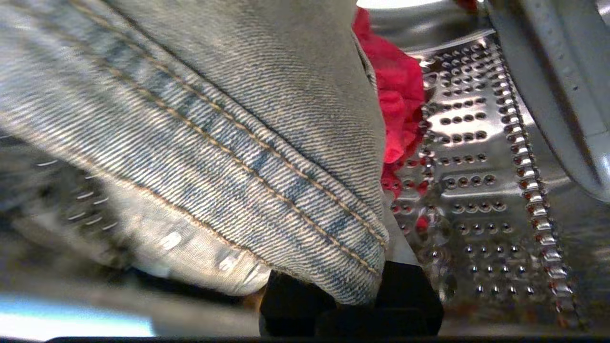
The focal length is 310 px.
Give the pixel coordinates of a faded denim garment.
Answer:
(214, 143)

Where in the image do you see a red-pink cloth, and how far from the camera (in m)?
(398, 95), 0.245 m

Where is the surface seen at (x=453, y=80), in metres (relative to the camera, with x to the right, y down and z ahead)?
(0.157, -0.098, 0.319)

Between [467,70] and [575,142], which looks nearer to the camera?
[575,142]

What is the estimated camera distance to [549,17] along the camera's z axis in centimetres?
25.1

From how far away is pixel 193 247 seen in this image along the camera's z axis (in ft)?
0.601

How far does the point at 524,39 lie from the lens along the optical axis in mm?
271

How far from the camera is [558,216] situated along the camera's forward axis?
0.223 meters

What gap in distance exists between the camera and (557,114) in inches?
9.50

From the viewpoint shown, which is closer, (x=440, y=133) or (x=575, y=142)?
(x=575, y=142)

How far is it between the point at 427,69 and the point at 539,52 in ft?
0.341

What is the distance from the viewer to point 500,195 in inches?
9.78

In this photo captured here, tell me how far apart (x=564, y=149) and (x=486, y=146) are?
55 mm

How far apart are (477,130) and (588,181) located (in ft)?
0.302

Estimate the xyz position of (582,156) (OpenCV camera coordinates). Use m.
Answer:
(0.203, -0.012, 0.219)

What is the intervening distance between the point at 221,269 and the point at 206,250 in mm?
19

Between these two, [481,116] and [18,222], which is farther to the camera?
[481,116]

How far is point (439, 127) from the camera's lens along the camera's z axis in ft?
0.984

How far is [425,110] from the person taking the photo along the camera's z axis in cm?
31.4
